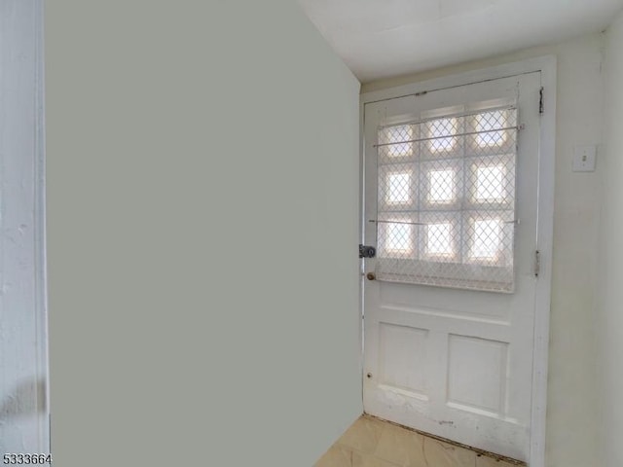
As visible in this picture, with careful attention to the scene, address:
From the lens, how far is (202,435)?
21cm

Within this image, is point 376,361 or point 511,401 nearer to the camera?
point 511,401

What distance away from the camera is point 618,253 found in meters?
1.06

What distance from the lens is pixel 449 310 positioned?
4.96 ft

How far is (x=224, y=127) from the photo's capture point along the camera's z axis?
8.7 inches

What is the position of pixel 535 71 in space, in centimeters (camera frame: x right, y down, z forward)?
(95, -69, 131)

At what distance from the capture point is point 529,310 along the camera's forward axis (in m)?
1.35

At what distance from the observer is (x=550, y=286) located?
1.30m

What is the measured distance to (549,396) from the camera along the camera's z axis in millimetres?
1307

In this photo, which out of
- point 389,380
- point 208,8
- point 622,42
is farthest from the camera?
point 389,380

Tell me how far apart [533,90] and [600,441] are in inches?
56.5

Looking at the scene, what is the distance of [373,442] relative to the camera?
1526mm

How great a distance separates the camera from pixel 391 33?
47.9 inches

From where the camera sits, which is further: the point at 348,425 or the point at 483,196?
the point at 483,196

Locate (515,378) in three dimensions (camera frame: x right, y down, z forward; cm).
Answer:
(91, 65, 137)

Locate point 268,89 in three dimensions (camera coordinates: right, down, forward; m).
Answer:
(-0.04, -0.12, 0.26)

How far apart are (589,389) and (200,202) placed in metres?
1.70

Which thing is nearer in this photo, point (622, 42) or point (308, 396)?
point (308, 396)

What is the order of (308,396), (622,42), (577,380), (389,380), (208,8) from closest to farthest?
(208,8) < (308,396) < (622,42) < (577,380) < (389,380)

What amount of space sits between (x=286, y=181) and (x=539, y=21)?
4.69ft

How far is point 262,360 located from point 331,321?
0.45 feet

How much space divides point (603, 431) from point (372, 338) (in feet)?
3.13

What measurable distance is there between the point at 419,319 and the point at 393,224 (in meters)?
0.51
